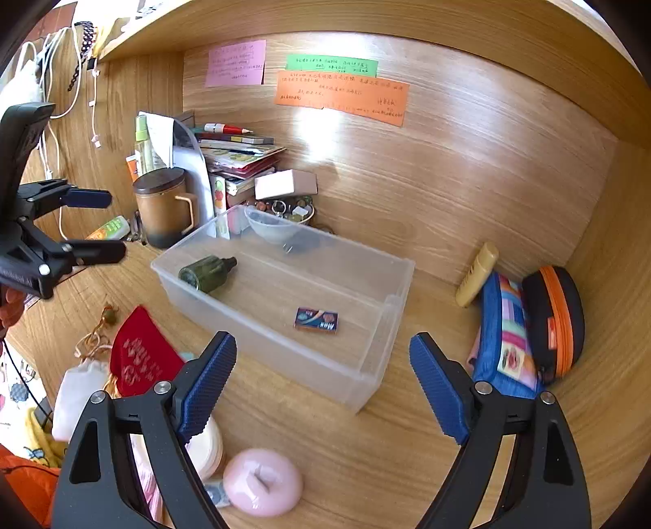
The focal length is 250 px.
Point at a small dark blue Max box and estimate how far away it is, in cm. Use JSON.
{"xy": [308, 318], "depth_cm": 28.8}
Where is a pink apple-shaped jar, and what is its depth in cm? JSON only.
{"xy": [263, 484], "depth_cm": 12.7}
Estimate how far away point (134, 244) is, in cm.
36.7
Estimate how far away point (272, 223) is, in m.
0.341
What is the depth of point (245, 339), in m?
0.223
